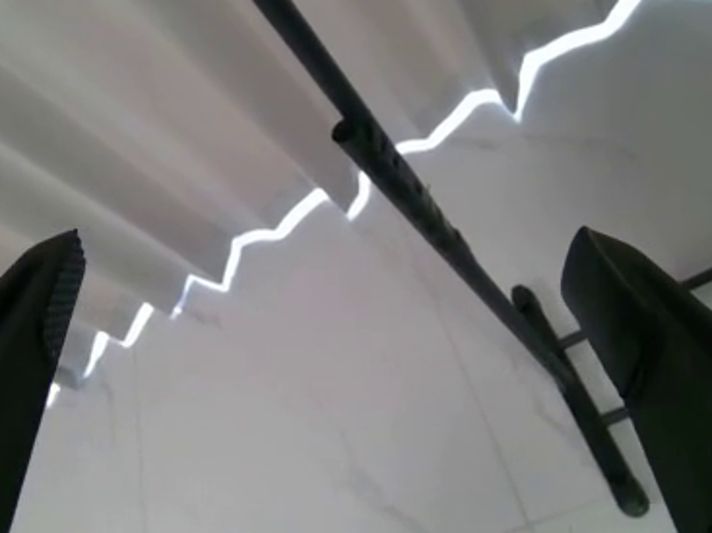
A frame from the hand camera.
### For this image, determine the depth of point <437, 82>.
Approximately 1.28 m

### For this image, determine the depth of point <253, 146>.
Approximately 1.24 m

### For this image, determine the depth of point <390, 440>.
Approximately 1.14 m

### For this image, determine the depth of point <548, 142>.
Approximately 1.27 m

### For this image, determine the depth of point <307, 425>.
Approximately 1.23 m

### For this image, determine the depth of point <257, 181>.
Approximately 1.32 m

### How far into the scene is point <658, 524>, counting from the camera?
Approximately 0.93 m

### Estimate how far point <257, 181> lies from point <253, 146> in the physical scene.
Approximately 0.10 m

